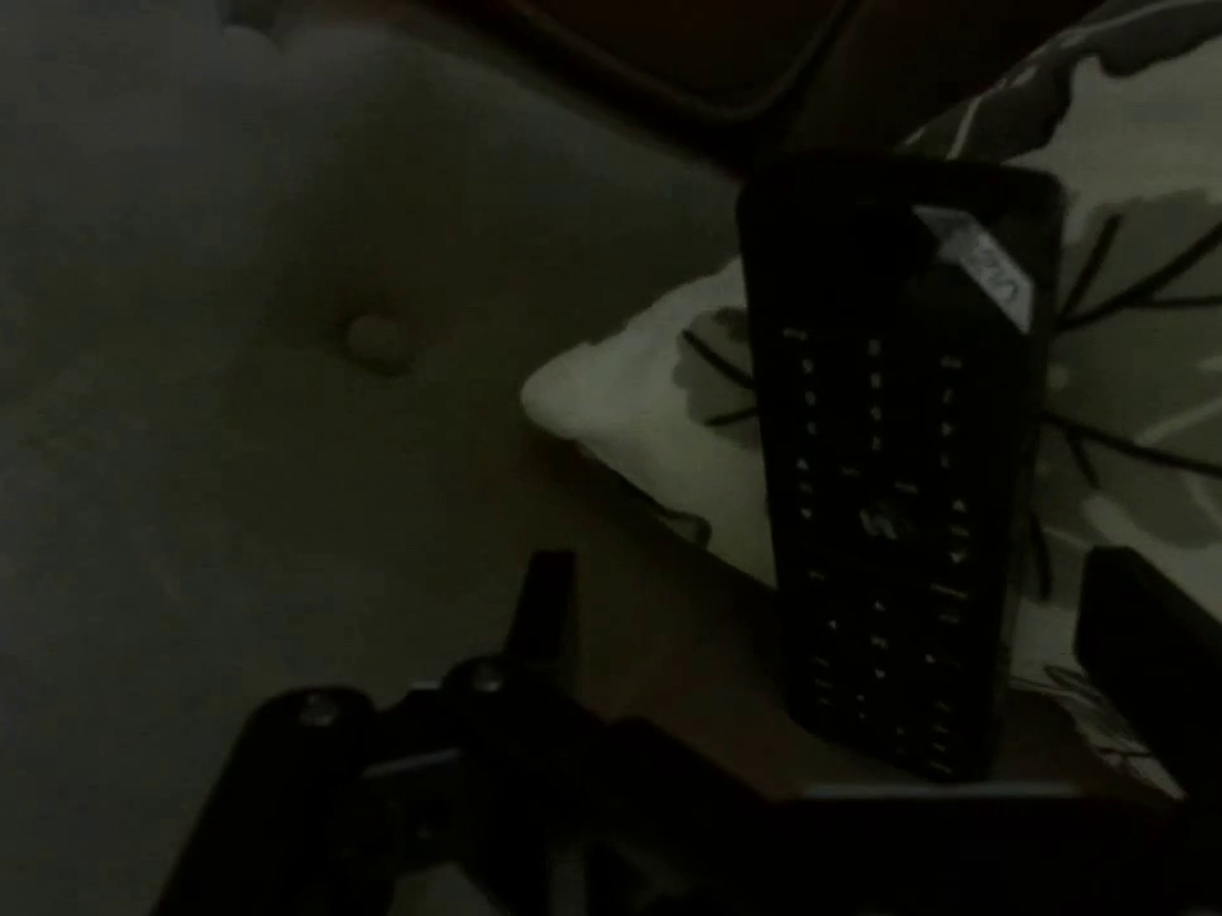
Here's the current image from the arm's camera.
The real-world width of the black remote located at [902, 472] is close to 5 centimetres.
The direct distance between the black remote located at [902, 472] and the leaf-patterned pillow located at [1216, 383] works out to 6 centimetres.
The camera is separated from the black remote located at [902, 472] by 19 centimetres.
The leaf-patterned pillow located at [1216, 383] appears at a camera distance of 18 centimetres.
